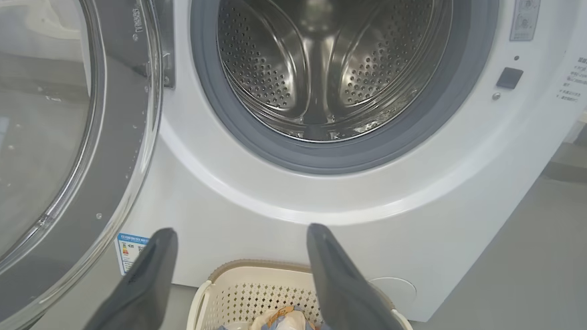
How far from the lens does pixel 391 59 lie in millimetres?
661

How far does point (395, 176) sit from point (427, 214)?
7.4cm

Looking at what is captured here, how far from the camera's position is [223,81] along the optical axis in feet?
1.256

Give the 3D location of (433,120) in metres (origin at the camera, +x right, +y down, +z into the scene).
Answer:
(0.166, -0.053, 0.419)

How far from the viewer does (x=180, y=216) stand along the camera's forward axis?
47.6 centimetres

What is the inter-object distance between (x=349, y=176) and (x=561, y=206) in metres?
1.024

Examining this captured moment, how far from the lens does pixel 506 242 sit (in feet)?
2.990

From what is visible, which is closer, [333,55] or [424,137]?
[424,137]

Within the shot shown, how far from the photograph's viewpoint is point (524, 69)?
0.386m

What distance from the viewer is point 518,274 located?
81.4 cm

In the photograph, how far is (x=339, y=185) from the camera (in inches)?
18.54

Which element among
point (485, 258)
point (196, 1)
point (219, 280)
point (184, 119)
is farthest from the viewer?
point (485, 258)

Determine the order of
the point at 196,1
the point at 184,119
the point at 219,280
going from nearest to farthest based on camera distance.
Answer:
the point at 196,1, the point at 184,119, the point at 219,280

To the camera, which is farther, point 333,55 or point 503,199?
point 333,55

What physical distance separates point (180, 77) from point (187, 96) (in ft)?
0.077

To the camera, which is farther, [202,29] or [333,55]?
[333,55]

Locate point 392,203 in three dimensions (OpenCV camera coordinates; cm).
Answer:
(13.7, 5.5, 48.1)

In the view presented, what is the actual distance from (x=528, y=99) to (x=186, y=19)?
0.385 metres

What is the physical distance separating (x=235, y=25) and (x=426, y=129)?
36.0cm

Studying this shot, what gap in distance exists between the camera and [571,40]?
357 millimetres

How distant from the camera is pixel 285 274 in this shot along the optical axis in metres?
0.525

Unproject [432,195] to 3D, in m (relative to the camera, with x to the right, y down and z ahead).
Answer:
(0.184, 0.042, 0.464)

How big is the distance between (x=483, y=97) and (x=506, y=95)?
0.025 m
